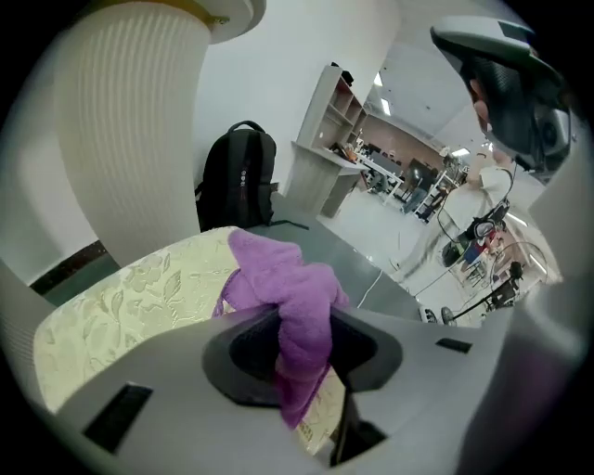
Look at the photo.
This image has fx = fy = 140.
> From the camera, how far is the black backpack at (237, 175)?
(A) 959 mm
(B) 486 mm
B
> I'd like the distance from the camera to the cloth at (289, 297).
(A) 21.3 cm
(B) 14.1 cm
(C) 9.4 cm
C
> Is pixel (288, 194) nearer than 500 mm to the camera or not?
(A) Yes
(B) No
B
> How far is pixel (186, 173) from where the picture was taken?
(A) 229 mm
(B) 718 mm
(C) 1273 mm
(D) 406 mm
A
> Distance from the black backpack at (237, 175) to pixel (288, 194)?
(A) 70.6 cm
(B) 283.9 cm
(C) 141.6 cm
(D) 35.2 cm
A
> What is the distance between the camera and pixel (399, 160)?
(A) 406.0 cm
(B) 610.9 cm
A
